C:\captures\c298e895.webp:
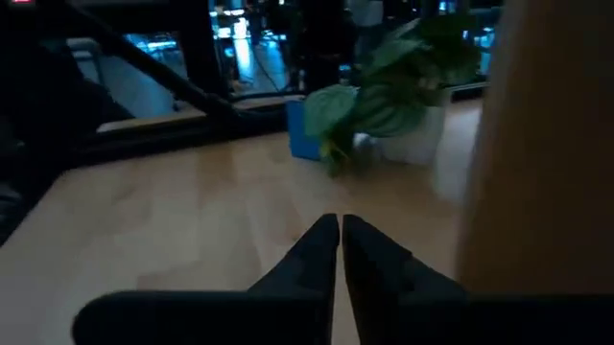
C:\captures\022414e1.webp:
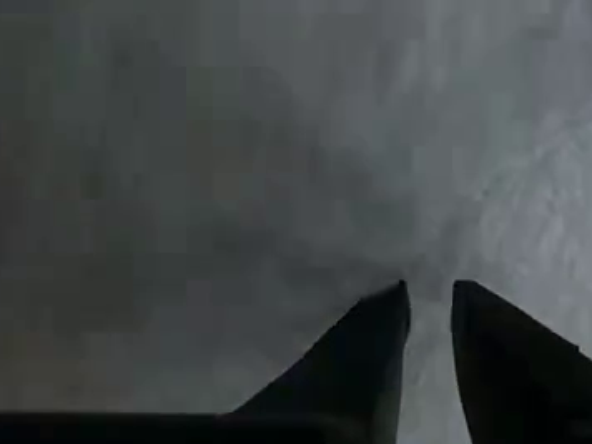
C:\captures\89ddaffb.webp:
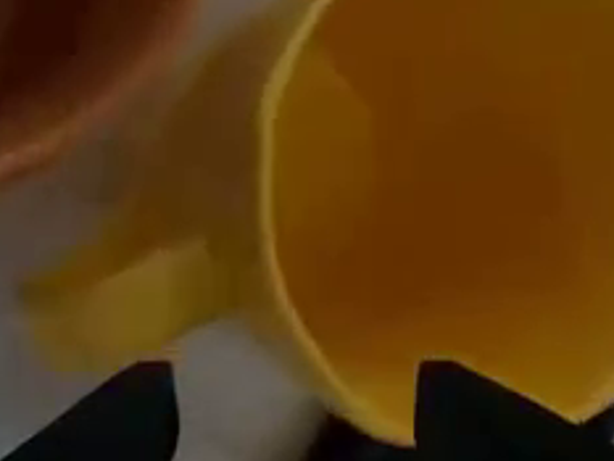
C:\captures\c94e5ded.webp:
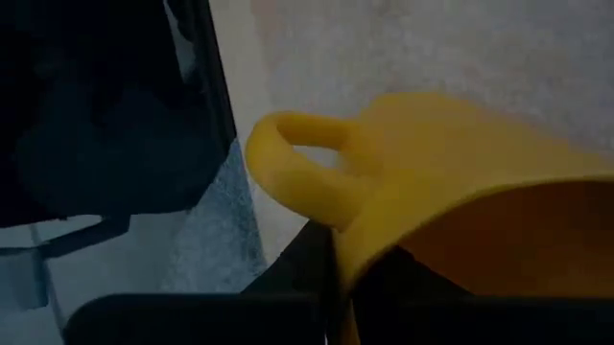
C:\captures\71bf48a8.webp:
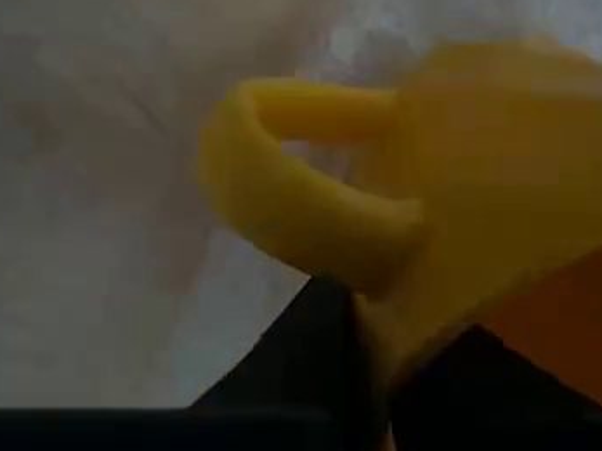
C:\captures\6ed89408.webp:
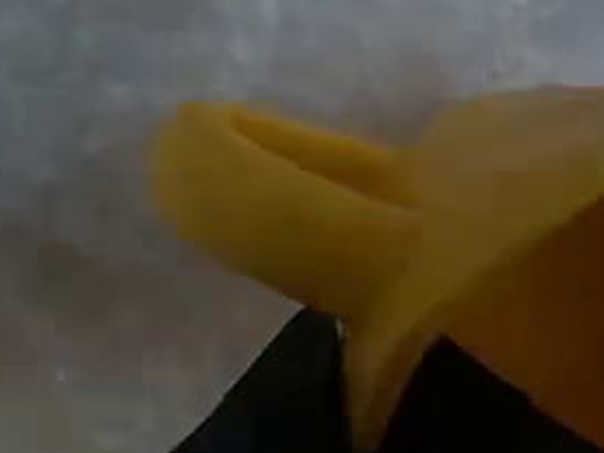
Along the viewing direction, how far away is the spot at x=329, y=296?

8.9 centimeters.

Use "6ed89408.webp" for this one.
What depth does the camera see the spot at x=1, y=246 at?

12.1 centimeters.

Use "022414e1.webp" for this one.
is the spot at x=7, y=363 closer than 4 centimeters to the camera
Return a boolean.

False

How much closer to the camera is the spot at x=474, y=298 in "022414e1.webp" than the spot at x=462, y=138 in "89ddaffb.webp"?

12.1 centimeters.

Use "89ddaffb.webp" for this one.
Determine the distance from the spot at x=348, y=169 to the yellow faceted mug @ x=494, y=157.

3.9 centimeters.

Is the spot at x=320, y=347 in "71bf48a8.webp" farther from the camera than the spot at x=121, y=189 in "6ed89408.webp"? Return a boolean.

False

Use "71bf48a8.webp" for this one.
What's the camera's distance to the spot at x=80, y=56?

11.2 centimeters.

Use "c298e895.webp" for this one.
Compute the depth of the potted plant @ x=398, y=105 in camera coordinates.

30.4 centimeters.

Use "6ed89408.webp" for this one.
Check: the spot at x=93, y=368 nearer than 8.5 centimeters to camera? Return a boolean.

False

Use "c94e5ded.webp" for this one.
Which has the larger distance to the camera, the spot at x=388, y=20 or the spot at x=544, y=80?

The spot at x=388, y=20.

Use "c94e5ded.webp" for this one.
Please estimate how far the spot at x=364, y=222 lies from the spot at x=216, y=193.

16.7 centimeters.

